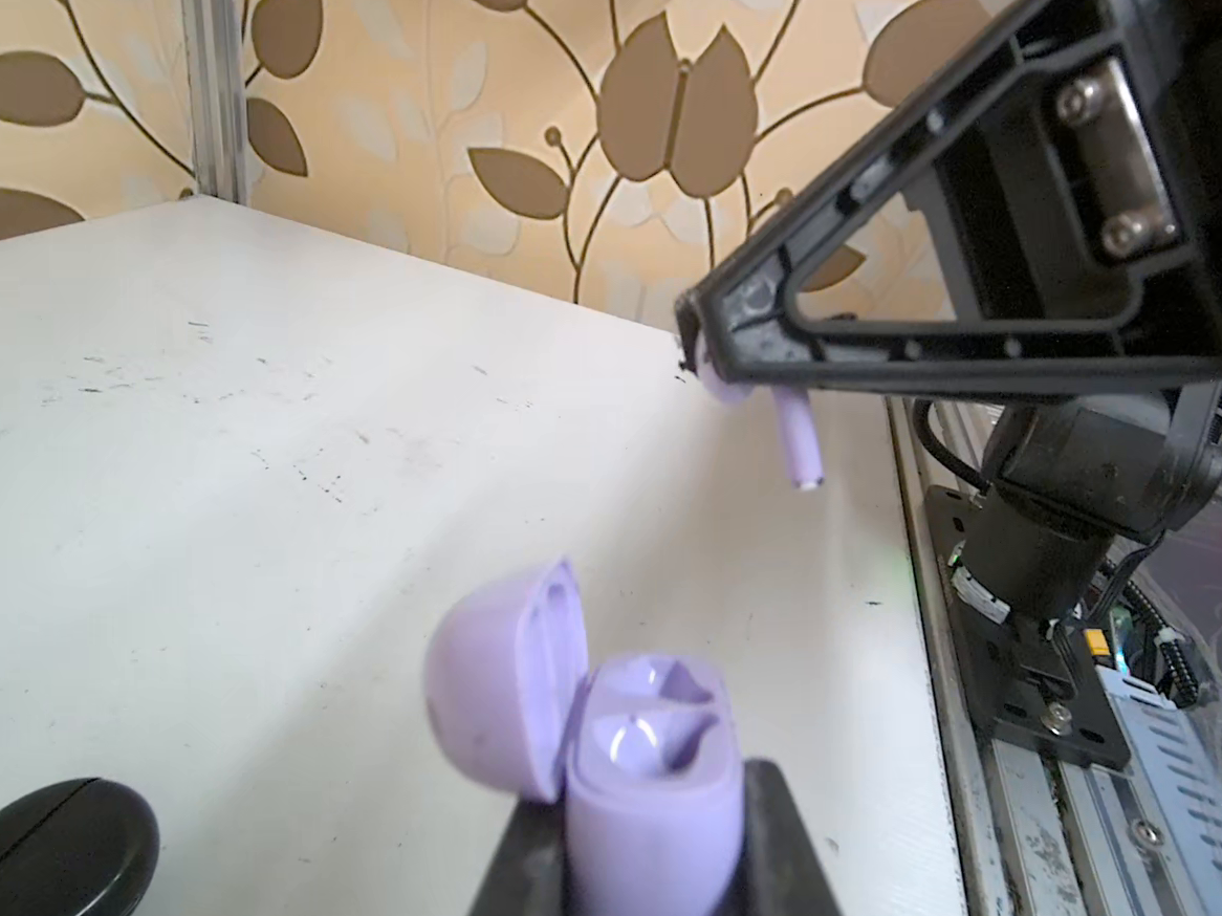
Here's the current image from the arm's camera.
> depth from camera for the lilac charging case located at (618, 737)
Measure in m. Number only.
0.081
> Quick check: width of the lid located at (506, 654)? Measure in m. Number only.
0.019
